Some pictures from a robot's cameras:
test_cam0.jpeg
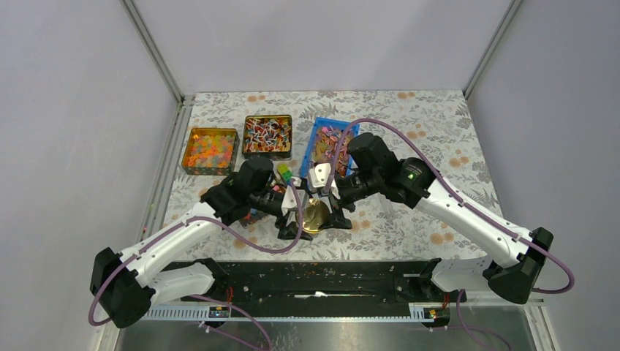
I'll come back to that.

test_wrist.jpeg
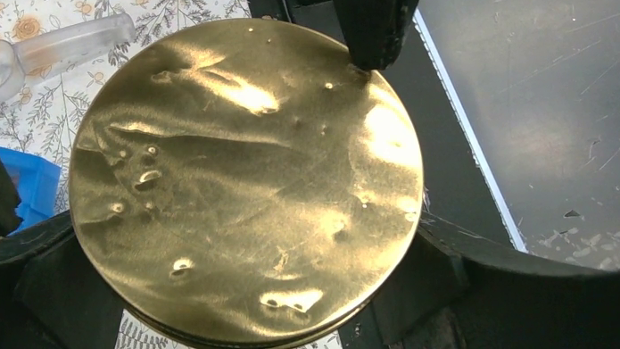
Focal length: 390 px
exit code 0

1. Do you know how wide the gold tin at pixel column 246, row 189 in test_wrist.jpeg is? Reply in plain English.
The real width of the gold tin at pixel column 246, row 189 in test_wrist.jpeg is roughly 0.080 m.
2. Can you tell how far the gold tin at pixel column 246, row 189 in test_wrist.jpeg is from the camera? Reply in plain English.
Judging by eye, the gold tin at pixel column 246, row 189 in test_wrist.jpeg is 0.084 m from the camera.
